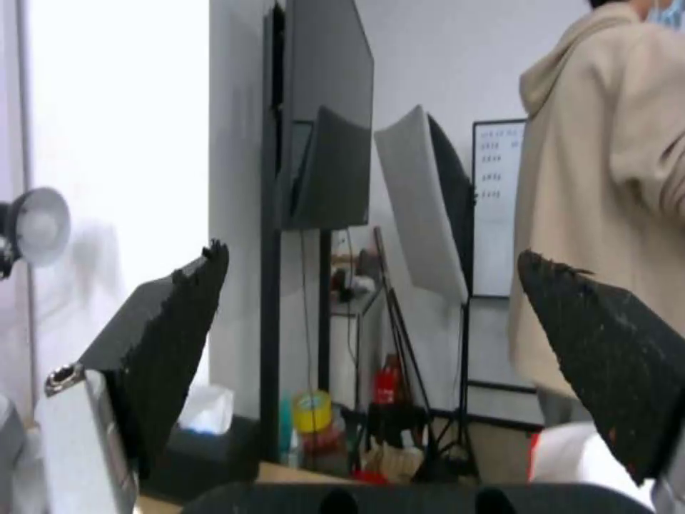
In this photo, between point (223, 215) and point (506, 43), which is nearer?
point (223, 215)

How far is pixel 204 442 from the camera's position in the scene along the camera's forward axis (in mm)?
663

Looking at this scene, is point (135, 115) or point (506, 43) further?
point (506, 43)

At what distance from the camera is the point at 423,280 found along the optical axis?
1.892 metres

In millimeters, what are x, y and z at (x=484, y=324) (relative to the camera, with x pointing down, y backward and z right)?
(395, -2635, 1080)

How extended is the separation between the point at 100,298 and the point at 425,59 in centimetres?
244.0

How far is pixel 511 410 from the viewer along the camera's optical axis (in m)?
2.590

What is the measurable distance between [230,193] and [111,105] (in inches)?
12.68

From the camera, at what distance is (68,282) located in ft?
2.912

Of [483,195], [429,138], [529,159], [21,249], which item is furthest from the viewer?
[483,195]

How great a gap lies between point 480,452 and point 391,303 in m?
0.964

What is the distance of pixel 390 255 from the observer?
2.867m

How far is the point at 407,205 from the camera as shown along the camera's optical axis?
1760mm

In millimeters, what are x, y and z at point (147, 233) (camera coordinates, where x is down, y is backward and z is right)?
(-40, -820, -468)

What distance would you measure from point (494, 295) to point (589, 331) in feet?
8.265

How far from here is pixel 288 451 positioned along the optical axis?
1.024 m

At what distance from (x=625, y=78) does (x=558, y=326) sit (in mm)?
790

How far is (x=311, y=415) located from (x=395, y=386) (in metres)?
1.817

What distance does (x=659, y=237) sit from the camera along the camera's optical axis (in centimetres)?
68.0

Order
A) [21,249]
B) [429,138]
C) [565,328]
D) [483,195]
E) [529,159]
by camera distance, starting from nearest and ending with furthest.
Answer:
[565,328], [21,249], [529,159], [429,138], [483,195]

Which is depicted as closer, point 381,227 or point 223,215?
point 223,215

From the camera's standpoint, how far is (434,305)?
2.821 m

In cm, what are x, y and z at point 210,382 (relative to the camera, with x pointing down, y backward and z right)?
(22.4, -81.3, -31.4)
